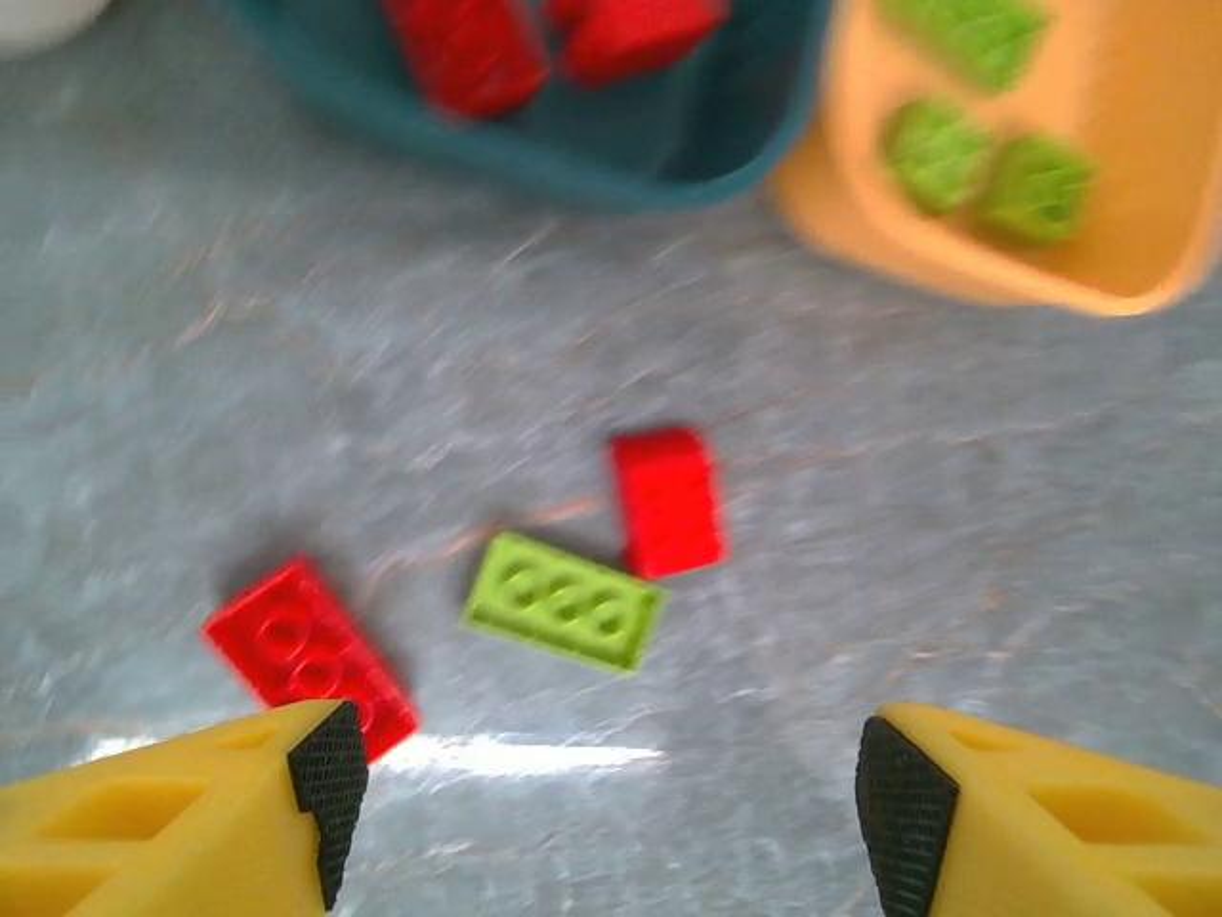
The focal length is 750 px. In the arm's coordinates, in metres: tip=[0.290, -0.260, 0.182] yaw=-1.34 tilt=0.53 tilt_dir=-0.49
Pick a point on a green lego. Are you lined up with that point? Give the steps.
Green lego: at (541, 597)
Going straight down, the gripper lands at: (435, 541)
Gap right in the image ~ 0.032 m
Gap up in the image ~ -0.019 m
Image right, in the arm's axes = (cos(yaw), sin(yaw)) = (cos(-1.34), sin(-1.34)) = (0.229, -0.973)
Image up, in the arm's axes = (-sin(yaw), cos(yaw)) = (0.973, 0.229)
Move = gap right * image right + gap up * image up = 0.032 * (0.229, -0.973) + (-0.019) * (0.973, 0.229) = (-0.011, -0.035) m
Goal = tip + move = (0.290, -0.260) + (-0.011, -0.035) = (0.279, -0.295) m
Length of the move = sqrt((-0.011)**2 + (-0.035)**2) = 0.037 m
Lined up (within 0.02 m)? 0.037 >= 0.02, so no
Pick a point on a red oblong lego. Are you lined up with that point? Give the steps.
Red oblong lego: at (287, 635)
Going straight down, the gripper lands at: (435, 541)
Gap right in the image ~ -0.046 m
Gap up in the image ~ -0.022 m
Image right, in the arm's axes = (cos(yaw), sin(yaw)) = (cos(-1.34), sin(-1.34)) = (0.229, -0.973)
Image up, in the arm's axes = (-sin(yaw), cos(yaw)) = (0.973, 0.229)
Move = gap right * image right + gap up * image up = -0.046 * (0.229, -0.973) + (-0.022) * (0.973, 0.229) = (-0.032, 0.040) m
Goal = tip + move = (0.290, -0.260) + (-0.032, 0.040) = (0.258, -0.220) m
Length of the move = sqrt((-0.032)**2 + 0.040**2) = 0.051 m
Lined up (within 0.02 m)? 0.051 >= 0.02, so no
